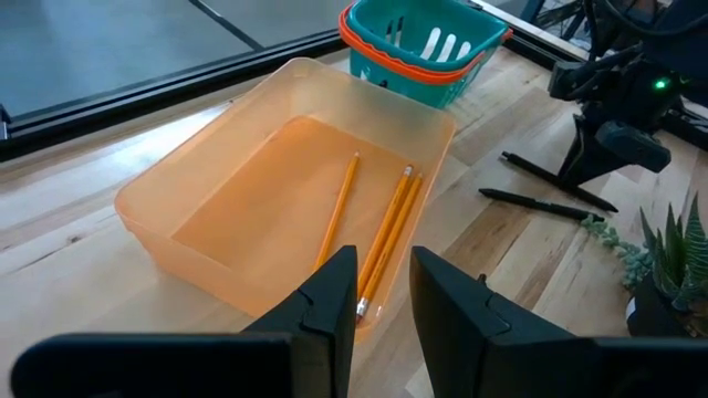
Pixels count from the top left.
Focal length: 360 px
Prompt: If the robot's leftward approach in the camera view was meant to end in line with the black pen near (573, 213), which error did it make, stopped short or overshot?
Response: overshot

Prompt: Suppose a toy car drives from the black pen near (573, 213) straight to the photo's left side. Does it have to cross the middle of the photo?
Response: yes

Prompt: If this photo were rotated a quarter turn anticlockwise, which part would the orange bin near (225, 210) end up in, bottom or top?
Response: bottom

